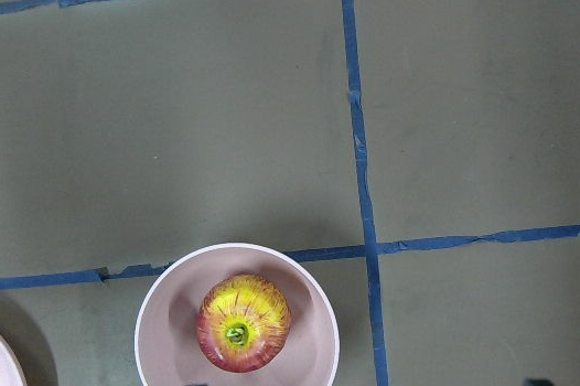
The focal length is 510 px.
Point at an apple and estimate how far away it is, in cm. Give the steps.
Position in the image: (245, 317)
Edges: (207, 358), (277, 288)
Span in pixels = √((277 - 207)² + (358 - 288)²) = 99 px
True span ≈ 7.2 cm
Distance from the camera = focal length × true span / span in pixels = 510 × 7.2 / 99 = 37.1 cm
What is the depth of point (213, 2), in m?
0.432
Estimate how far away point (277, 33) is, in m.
0.430
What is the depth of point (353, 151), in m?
0.431
